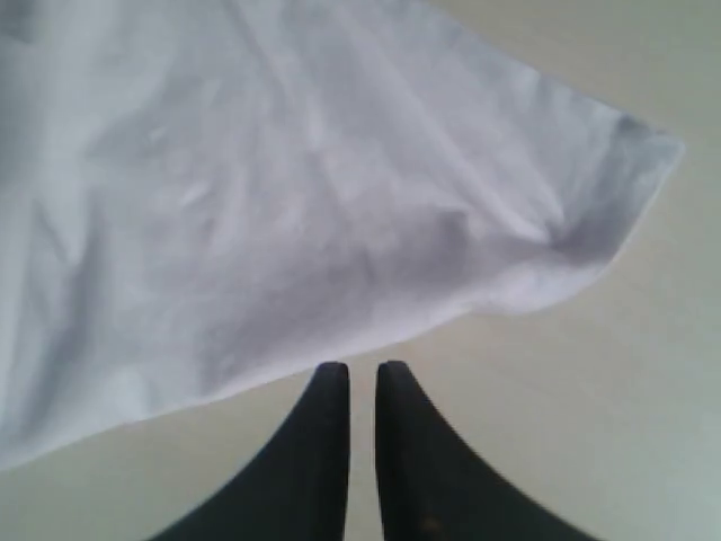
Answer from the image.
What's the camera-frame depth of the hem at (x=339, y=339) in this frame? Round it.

23 cm

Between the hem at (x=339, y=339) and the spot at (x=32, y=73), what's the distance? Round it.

17 cm

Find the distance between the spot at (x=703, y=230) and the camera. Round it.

23 cm

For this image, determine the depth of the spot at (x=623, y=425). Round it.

23 cm

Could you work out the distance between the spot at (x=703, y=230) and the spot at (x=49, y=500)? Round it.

29 cm

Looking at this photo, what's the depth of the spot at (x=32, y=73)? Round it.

23 cm

